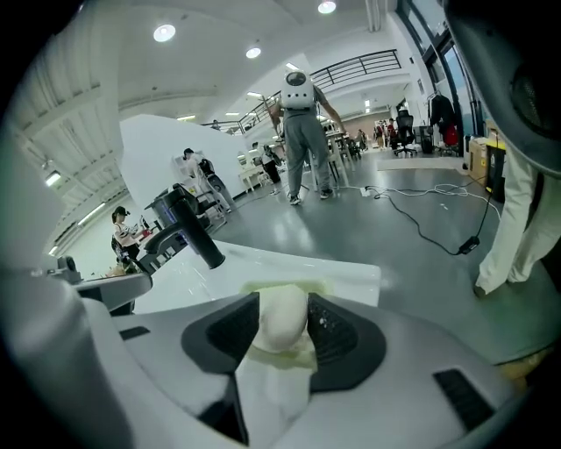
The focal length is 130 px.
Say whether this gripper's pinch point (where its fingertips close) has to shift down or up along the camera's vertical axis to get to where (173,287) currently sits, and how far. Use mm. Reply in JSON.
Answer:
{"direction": "down", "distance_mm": 104}

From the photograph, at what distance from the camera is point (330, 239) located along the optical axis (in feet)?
3.293

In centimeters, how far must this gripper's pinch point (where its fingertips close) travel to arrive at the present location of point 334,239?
97.2

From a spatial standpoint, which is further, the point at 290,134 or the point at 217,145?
the point at 217,145

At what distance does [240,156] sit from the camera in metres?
4.592

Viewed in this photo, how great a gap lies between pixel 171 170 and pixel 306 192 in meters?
3.224

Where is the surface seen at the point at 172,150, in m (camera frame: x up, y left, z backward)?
(1.930, 2.804, -2.496)

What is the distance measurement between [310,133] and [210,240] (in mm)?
1528

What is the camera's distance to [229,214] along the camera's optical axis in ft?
9.383

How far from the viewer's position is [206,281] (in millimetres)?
242

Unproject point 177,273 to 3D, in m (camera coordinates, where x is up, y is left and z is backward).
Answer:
(-0.137, 0.309, -0.316)

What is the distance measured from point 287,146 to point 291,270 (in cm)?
160.9

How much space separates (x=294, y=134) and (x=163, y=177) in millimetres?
3080

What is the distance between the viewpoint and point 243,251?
279 millimetres

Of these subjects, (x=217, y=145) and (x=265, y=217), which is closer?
(x=265, y=217)

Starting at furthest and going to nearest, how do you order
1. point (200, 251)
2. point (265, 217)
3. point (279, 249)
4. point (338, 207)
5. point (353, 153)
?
point (353, 153) > point (265, 217) > point (338, 207) > point (279, 249) > point (200, 251)

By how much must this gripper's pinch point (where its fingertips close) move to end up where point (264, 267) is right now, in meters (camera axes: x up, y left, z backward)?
(-0.018, 0.025, -0.113)

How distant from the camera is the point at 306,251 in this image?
1003 mm

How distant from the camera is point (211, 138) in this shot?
137.89 inches

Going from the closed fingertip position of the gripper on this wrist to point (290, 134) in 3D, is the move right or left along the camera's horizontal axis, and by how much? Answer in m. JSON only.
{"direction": "right", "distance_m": 0.092}

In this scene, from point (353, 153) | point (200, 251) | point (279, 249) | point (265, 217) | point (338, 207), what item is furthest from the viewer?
point (353, 153)

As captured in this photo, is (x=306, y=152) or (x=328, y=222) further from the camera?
(x=306, y=152)

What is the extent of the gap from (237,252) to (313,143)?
1.515 meters

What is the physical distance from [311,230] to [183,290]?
109.7 cm

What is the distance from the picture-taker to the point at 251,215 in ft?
7.299

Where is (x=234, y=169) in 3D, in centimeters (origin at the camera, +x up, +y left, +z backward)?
(199.5, 170.2, -428.5)

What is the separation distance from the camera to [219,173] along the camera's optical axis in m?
3.763
